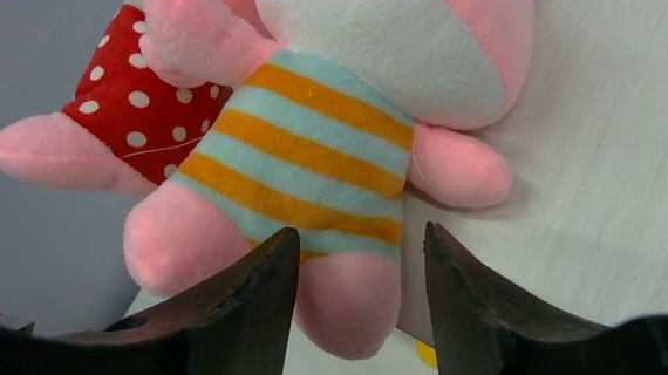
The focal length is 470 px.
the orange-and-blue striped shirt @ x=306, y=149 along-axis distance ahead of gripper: 1.6 cm
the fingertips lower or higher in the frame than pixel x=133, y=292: higher
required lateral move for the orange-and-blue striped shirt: left
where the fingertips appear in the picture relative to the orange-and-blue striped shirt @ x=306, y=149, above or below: below
